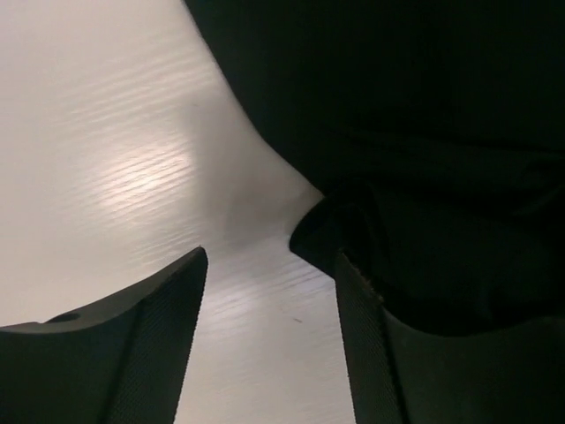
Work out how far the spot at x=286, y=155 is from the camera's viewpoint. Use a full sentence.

The depth of the spot at x=286, y=155 is 160 millimetres.

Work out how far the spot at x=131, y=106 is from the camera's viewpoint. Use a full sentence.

The depth of the spot at x=131, y=106 is 153 millimetres.

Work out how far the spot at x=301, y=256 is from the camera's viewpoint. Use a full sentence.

The depth of the spot at x=301, y=256 is 175 millimetres.

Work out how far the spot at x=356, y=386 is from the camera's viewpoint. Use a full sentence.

The depth of the spot at x=356, y=386 is 102 millimetres.

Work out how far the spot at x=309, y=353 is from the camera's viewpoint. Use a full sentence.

The depth of the spot at x=309, y=353 is 202 millimetres.

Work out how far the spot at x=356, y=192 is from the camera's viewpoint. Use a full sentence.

The depth of the spot at x=356, y=192 is 158 millimetres.

